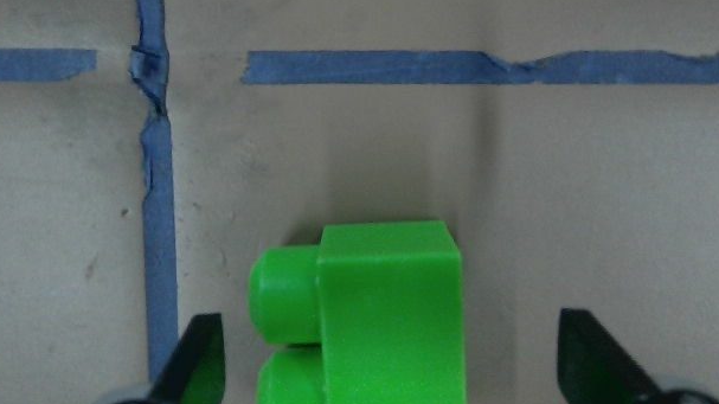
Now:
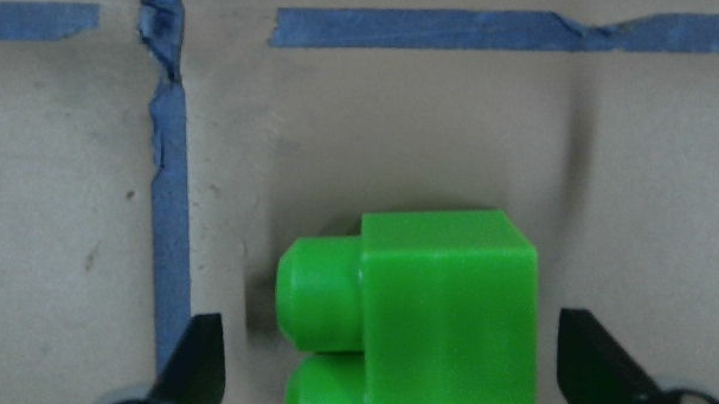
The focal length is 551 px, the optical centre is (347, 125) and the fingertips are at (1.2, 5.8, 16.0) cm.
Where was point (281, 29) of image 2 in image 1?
[251, 68]
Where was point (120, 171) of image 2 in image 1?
[115, 192]
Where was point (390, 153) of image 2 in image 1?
[345, 172]
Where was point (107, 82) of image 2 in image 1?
[103, 116]
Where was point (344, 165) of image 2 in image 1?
[306, 183]
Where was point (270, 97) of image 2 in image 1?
[243, 127]
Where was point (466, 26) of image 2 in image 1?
[408, 64]
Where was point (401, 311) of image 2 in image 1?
[350, 308]
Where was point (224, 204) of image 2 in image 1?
[205, 219]
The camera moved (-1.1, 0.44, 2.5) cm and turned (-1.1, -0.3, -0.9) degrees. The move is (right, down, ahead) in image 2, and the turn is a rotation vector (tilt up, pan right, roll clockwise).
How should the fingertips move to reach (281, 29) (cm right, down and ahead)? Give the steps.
In image 1: (251, 68)
Lens distortion: small
With the camera's turn undone = (251, 68) rotated by (1.1, 0.3, 0.9) degrees = (255, 56)
Parallax in y = 56 - 29 = 27 px
Pixels from centre = 56 - 125 = -69 px
Depth = (focal length * move down - pixels from centre * move ahead) / parallax = (551 * 0.44 - (-69) * 2.5) / 27 = (242.44 - (-172.5)) / 27 = 414.94 / 27 = 15.4 cm
Right of the camera = (x - centre x) * depth / focal length = (281 - 347) * 15.4 / 551 = -1.8 cm
Down from the camera = (y - centre y) * depth / focal length = (29 - 125) * 15.4 / 551 = -2.7 cm
From the fingertips = (right, down, depth) - fingertips = (-1.8, -2.7, 15.4) - (1.2, 5.8, 16.0) = (-3.0, -8.5, -0.6) cm
Between the fingers? no
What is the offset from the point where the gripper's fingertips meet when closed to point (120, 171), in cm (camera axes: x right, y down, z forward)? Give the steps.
In image 1: (115, 192)
Lens distortion: small
With the camera's turn undone = (115, 192) rotated by (1.1, 0.3, 0.9) degrees = (118, 178)
Parallax in y = 178 - 171 = 7 px, too small to triangulate
Estimated depth ~ 15.1 cm
Right of the camera = (x - centre x) * depth / focal length = (120 - 347) * 15.1 / 551 = -6.2 cm
Down from the camera = (y - centre y) * depth / focal length = (171 - 125) * 15.1 / 551 = 1.3 cm
From the fingertips = (right, down, depth) - fingertips = (-6.2, 1.3, 15.1) - (1.2, 5.8, 16.0) = (-7.4, -4.5, -0.9) cm
Between the fingers? no
